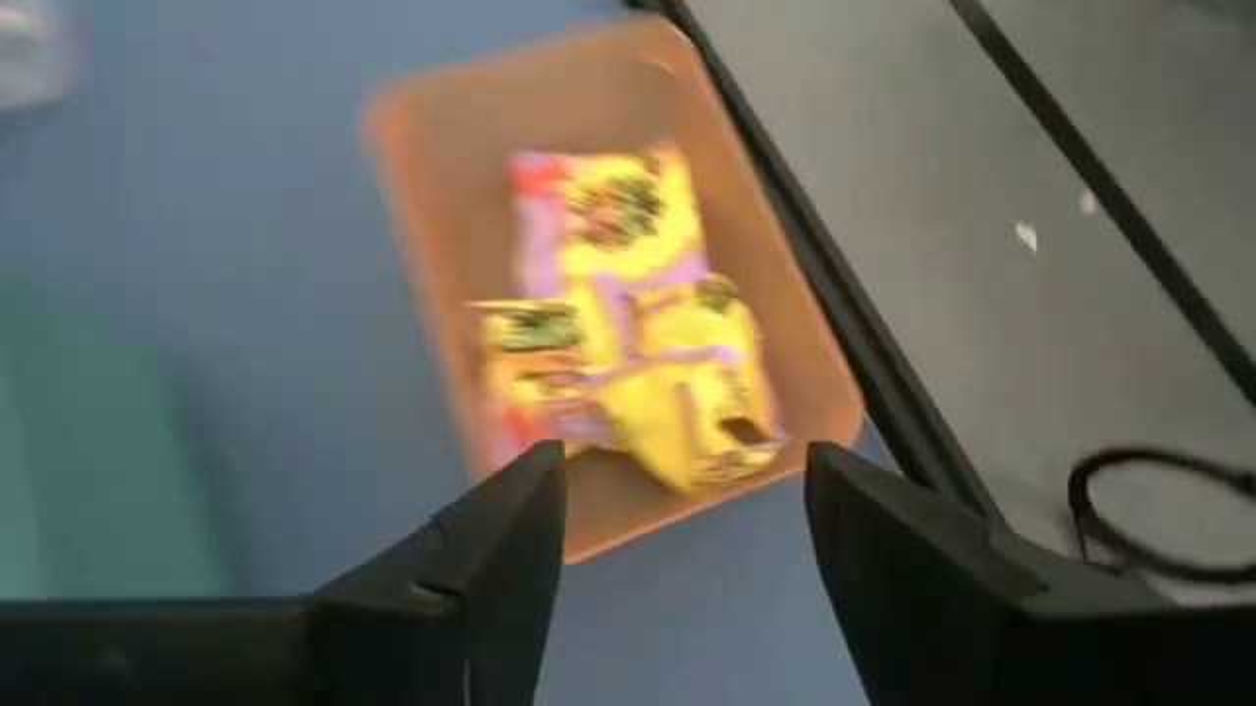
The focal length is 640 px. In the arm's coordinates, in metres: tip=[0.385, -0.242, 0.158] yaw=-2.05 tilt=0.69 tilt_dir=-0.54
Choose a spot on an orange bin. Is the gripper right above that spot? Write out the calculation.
Orange bin: pixel (603, 89)
Going straight down, the gripper lands at: (650, 514)
Error right in the picture ≈ -0.018 m
Error up in the picture ≈ 0.172 m
Picture right, in the arm's axes = (cos(yaw), sin(yaw)) = (cos(-2.05), sin(-2.05)) = (-0.461, -0.887)
Picture up, in the arm's axes = (-sin(yaw), cos(yaw)) = (0.887, -0.461)
Move = error right * picture right + error up * picture up = -0.018 * (-0.461, -0.887) + 0.172 * (0.887, -0.461) = (0.161, -0.063) m
New position = tip + move = (0.385, -0.242) + (0.161, -0.063) = (0.546, -0.305) m
Distance to move = sqrt(0.161^2 + (-0.063)^2) = 0.173 m
Lined up (within 0.02 m)? 0.173 >= 0.02, so no
